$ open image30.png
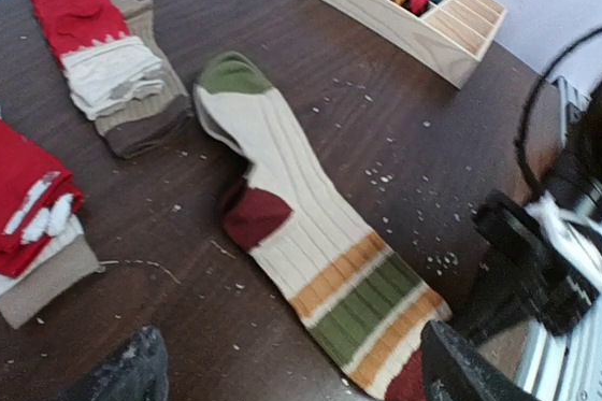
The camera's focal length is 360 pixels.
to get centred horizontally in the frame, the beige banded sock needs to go right.
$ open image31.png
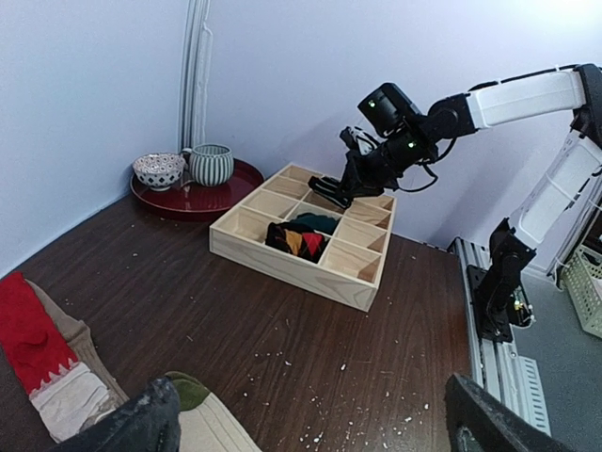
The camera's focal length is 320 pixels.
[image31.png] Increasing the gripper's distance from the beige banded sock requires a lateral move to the right.
